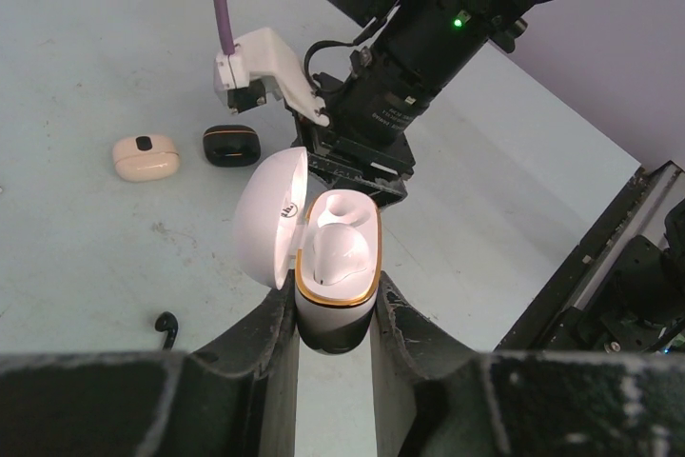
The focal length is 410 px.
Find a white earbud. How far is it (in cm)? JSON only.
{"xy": [339, 243], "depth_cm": 10.3}
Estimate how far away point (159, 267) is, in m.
0.328
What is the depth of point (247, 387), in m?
0.059
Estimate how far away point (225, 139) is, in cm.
38.7
